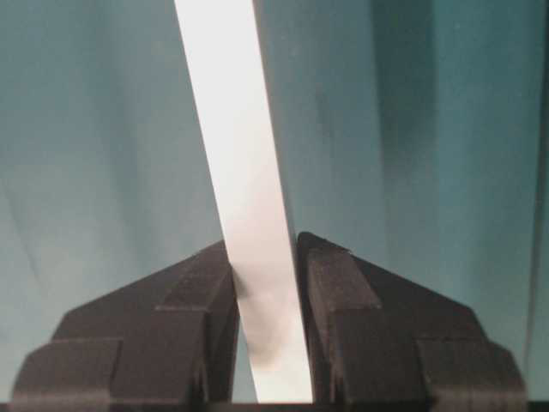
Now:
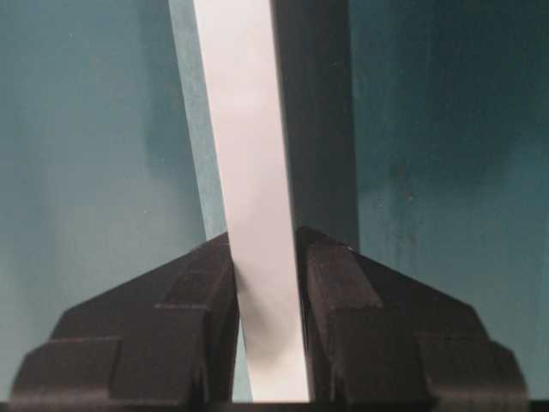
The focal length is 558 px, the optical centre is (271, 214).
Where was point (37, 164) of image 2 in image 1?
[131, 112]
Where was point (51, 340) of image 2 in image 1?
on the gripper
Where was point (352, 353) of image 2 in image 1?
on the gripper
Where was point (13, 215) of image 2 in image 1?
[117, 142]
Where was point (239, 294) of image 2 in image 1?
moved
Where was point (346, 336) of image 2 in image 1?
on the gripper
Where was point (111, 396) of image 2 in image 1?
on the gripper
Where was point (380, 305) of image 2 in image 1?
on the gripper
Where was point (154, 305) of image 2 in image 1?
on the gripper
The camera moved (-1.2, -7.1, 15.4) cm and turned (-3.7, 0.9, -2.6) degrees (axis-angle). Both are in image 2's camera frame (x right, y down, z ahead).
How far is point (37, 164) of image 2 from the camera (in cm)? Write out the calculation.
In image 1: (131, 112)
Lens distortion: small
With the camera's turn undone = (131, 112) rotated by (3.7, -0.9, 2.6) degrees = (125, 67)
Parallax in y = 67 - 164 = -97 px
Pixels from centre = 67 - 214 = -147 px
Depth = (focal length * move down - pixels from centre * move ahead) / parallax = (558 * (-7.1) - (-147) * 15.4) / (-97) = (-3961.8 - (-2263.8)) / (-97) = -1698 / (-97) = 17.5 cm
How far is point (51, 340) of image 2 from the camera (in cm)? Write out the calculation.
In image 1: it moves with the camera, so can't triangulate
Depth ~ 8.1 cm
